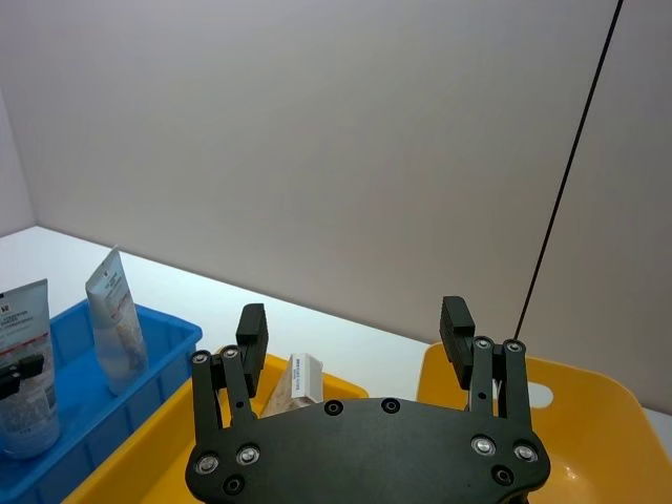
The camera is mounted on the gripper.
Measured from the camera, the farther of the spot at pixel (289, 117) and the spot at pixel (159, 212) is the spot at pixel (159, 212).
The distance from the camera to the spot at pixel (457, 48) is 43.9 cm.
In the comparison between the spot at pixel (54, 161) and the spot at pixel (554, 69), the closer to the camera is the spot at pixel (554, 69).
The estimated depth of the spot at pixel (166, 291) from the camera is 67.9 cm.
